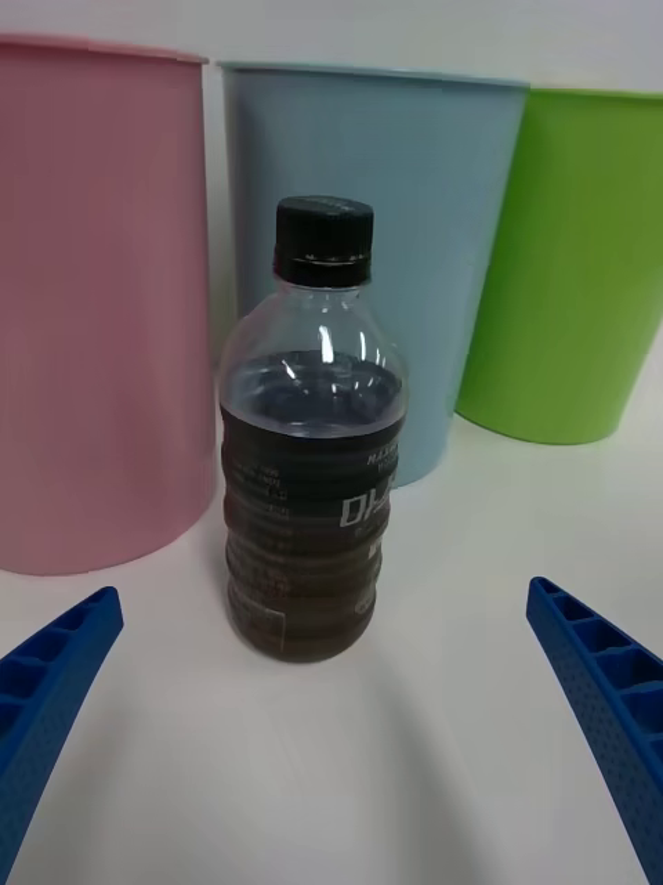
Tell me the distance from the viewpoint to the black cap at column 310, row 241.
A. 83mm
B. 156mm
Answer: B
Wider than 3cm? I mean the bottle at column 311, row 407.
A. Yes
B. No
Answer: A
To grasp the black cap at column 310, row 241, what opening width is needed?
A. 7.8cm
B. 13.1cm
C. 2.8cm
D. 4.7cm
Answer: C
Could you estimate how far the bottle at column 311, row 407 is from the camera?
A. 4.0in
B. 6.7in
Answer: B
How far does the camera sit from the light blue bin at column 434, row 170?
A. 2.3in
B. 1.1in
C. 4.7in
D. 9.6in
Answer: D
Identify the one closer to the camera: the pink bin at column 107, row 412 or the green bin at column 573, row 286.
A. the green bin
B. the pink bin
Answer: B
